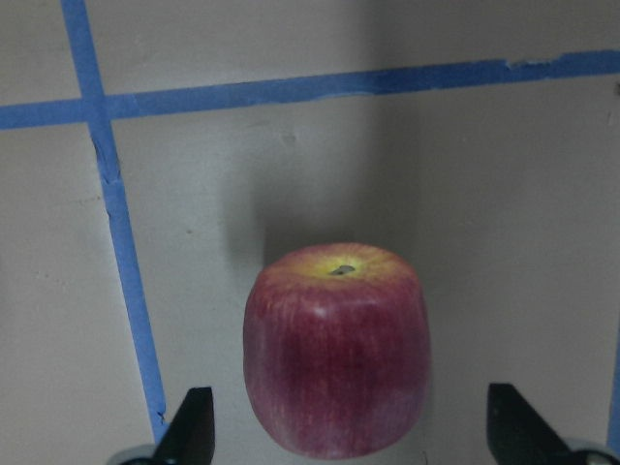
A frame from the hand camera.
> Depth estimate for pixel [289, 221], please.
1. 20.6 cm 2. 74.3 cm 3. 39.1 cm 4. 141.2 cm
1
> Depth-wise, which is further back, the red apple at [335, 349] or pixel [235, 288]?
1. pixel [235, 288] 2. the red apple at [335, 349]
1
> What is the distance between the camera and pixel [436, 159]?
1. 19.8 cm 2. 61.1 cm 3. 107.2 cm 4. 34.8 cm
1
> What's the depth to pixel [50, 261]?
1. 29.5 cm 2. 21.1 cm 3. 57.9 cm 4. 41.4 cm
2
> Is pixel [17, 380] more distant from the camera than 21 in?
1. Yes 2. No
2
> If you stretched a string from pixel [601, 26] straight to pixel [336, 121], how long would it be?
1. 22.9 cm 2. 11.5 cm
2
